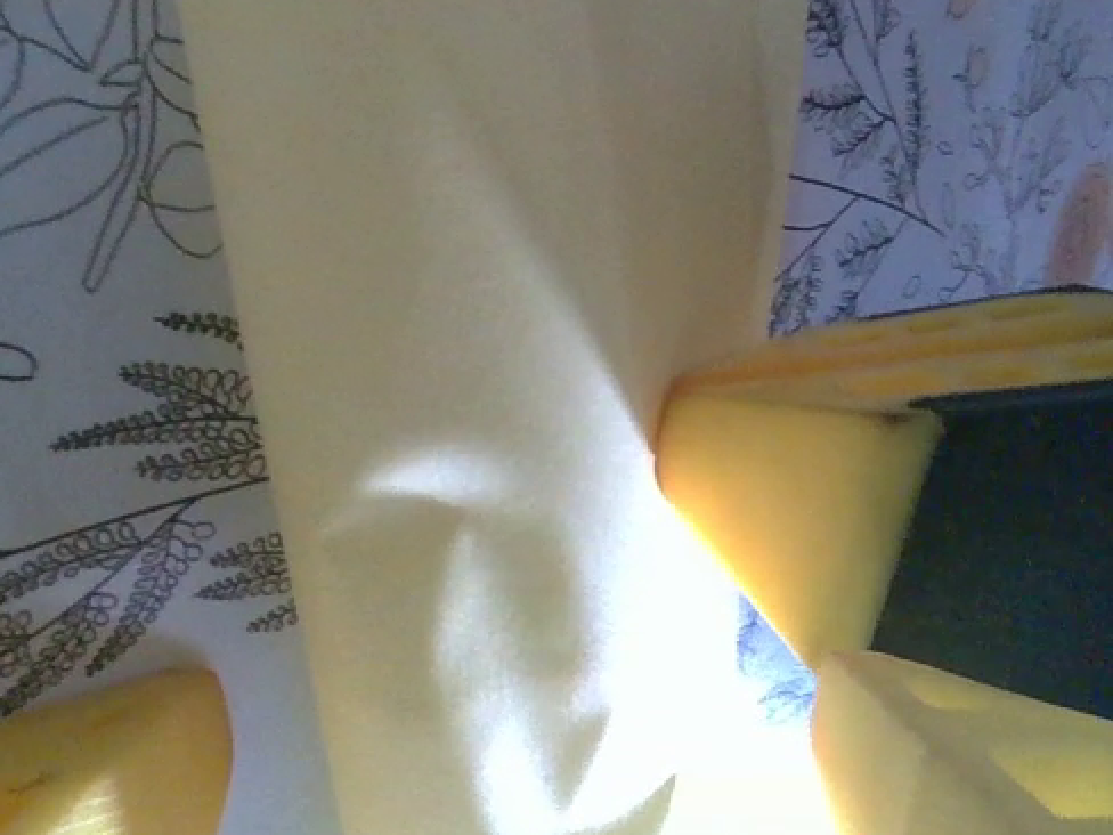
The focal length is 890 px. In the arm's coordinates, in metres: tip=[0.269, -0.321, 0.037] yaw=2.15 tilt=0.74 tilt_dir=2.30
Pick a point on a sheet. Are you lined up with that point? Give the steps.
Sheet: pixel (470, 286)
Going straight down, the gripper lands at: (419, 630)
Gap right in the image ≈ 0.010 m
Gap up in the image ≈ 0.040 m
Image right, in the arm's axes = (cos(yaw), sin(yaw)) = (cos(2.15), sin(2.15)) = (-0.547, 0.837)
Image up, in the arm's axes = (-sin(yaw), cos(yaw)) = (-0.837, -0.547)
Move = gap right × image right + gap up × image up = 0.010 × (-0.547, 0.837) + 0.040 × (-0.837, -0.547) = (-0.039, -0.014) m
New position = tip + move = (0.269, -0.321) + (-0.039, -0.014) = (0.230, -0.335) m
Distance to move = √((-0.039)² + (-0.014)²) = 0.041 m
Lined up (within 0.02 m)? 0.041 ≥ 0.02, so no
